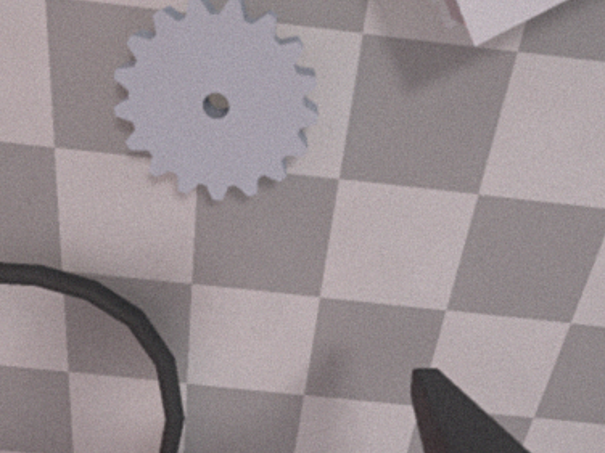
Operator: To reach the gear, how far do I go left or right, up or down, forward or back?
(A) right: 1.6 cm, down: 5.7 cm, forward: 3.2 cm
(B) right: 1.6 cm, up: 5.7 cm, forward: 3.2 cm
Robot: B
Operator: Is pixel (x=119, y=452) within a radius of 6.5 cm around the gripper fingertips?
(A) No
(B) Yes
Robot: A
